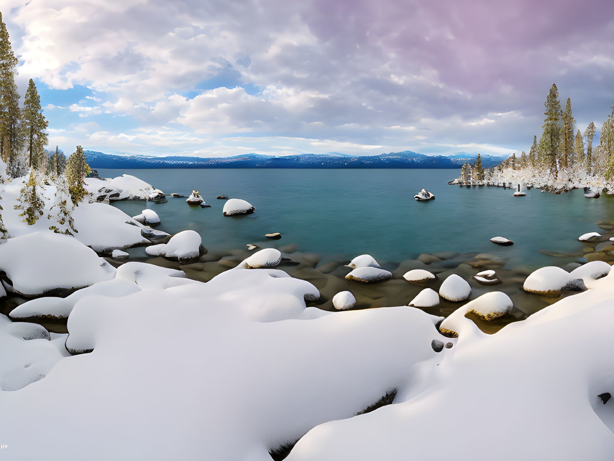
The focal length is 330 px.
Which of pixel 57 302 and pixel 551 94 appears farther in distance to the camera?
pixel 551 94

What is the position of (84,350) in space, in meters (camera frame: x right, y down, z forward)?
(-5.08, 2.79, 8.25)

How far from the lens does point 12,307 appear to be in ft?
37.2

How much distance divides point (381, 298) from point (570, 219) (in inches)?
1076

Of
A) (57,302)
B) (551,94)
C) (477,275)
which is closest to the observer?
(57,302)

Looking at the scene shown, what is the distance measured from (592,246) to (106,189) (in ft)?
190

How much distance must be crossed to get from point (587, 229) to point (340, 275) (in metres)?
21.9

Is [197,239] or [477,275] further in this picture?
[197,239]

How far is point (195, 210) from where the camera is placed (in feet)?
132

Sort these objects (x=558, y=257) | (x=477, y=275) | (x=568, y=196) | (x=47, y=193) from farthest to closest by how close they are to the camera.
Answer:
(x=568, y=196), (x=47, y=193), (x=558, y=257), (x=477, y=275)

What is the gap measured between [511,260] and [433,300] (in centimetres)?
916

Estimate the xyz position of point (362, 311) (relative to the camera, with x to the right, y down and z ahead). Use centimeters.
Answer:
(156, 217, 889)

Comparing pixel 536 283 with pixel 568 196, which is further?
pixel 568 196

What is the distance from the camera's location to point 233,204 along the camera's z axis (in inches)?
1430

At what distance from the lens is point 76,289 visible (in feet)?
41.0

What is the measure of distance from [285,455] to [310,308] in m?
4.45

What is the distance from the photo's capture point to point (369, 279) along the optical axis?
14909 millimetres

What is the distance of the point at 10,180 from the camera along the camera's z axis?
2804cm

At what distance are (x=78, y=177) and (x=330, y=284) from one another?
30.3 metres

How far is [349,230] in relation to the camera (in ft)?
95.2

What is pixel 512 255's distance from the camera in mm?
18739

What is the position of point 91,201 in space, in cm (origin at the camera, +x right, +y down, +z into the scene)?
(-1941, -271, 3252)

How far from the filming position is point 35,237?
43.5ft
